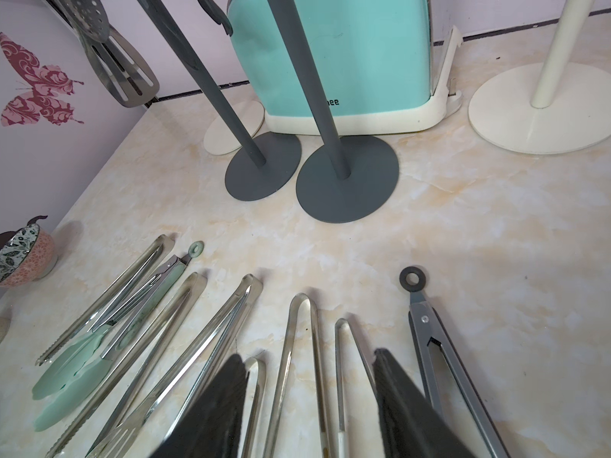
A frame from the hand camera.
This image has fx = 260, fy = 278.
Which is more close to camera, the spot at (x=488, y=341) or the spot at (x=104, y=272)? Answer in a sentence. In this photo, of the spot at (x=488, y=341) and the spot at (x=104, y=272), the one closer to the camera is the spot at (x=488, y=341).
In the actual world, the spot at (x=104, y=272) is how far from the spot at (x=357, y=152) (millimetres)? A rough figure will do. Answer in a sentence. The Euclidean distance from the spot at (x=104, y=272) to the spot at (x=357, y=152) measures 458 mm.
Camera-to-spot at (x=363, y=441) range (millimetres)? A rough figure will do. Tell me briefly. The depth of the spot at (x=363, y=441) is 209 mm.
Is the spot at (x=146, y=200) located more distant from the camera compared to the spot at (x=410, y=250)? Answer yes or no. yes
How far does the spot at (x=357, y=152) lie from the point of view of this shot (millimetres)? A rough figure will do. Answer in a sentence. Along the camera's viewing axis, the spot at (x=357, y=152) is 352 mm out.
how far away is the spot at (x=363, y=441) from the spot at (x=461, y=298)
I need it in millimetres. A rough figure will do. Answer in a sentence. A straight line from the spot at (x=461, y=298) to the spot at (x=363, y=441) would be 138 mm long.
Could you estimate how far the spot at (x=461, y=298) is from the camera (millimetres)? A rough figure will do. Answer in a sentence. Along the camera's viewing axis, the spot at (x=461, y=298) is 229 mm out.
